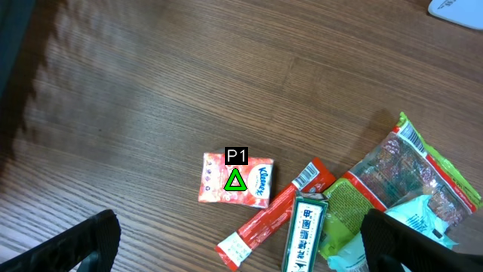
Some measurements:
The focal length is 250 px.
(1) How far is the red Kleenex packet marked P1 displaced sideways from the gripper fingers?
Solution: 0.6cm left
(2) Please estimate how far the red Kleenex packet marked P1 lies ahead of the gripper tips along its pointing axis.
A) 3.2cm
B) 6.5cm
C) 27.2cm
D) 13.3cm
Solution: D) 13.3cm
